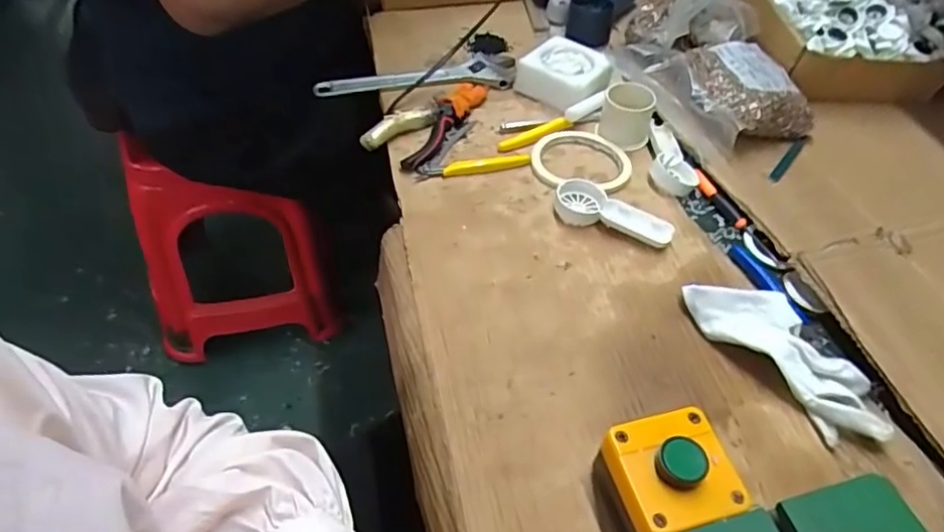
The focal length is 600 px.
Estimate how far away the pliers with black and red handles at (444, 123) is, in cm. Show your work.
Edges: (477, 84), (401, 169)
Physical span across the line of sight ≈ 12.3 cm
Apparent span = √((477 - 401)² + (169 - 84)²) = 114 px
Depth = focal length × physical span / apparent span = 600 × 12.3 / 114 = 64.7 cm
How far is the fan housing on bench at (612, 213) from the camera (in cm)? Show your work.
Edges: (554, 197), (675, 229)
Physical span across the line of sight ≈ 11.7 cm
Apparent span = √((675 - 554)² + (229 - 197)²) = 125 px
Depth = focal length × physical span / apparent span = 600 × 11.7 / 125 = 56.2 cm
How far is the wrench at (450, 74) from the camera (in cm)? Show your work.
Edges: (316, 83), (514, 74)
Physical span across the line of sight ≈ 22.8 cm
Apparent span = √((514 - 316)² + (83 - 74)²) = 198 px
Depth = focal length × physical span / apparent span = 600 × 22.8 / 198 = 69.1 cm
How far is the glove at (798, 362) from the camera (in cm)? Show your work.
Edges: (711, 286), (887, 442)
Physical span across the line of sight ≈ 18.1 cm
Apparent span = √((887 - 711)² + (442 - 286)²) = 235 px
Depth = focal length × physical span / apparent span = 600 × 18.1 / 235 = 46.2 cm
